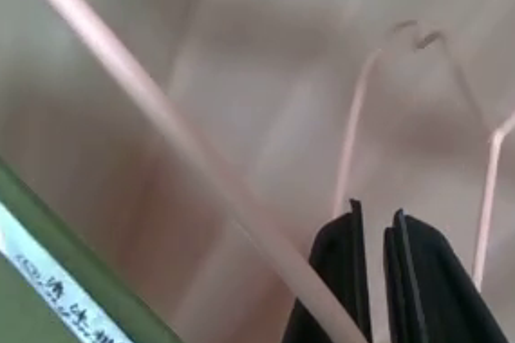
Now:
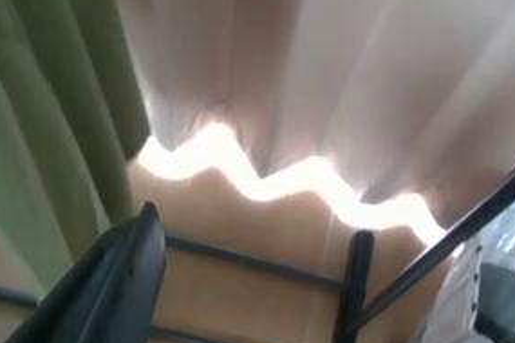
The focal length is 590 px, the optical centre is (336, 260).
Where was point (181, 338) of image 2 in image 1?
out of view
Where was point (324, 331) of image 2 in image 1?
out of view
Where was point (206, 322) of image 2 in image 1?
out of view
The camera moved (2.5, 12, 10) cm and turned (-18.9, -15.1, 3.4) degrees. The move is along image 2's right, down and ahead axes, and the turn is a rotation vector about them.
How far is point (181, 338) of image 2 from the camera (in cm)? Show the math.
In image 1: out of view, so can't triangulate
Estimated depth ~ 96.8 cm
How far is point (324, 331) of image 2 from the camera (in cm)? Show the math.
In image 1: out of view, so can't triangulate
Estimated depth ~ 103.8 cm
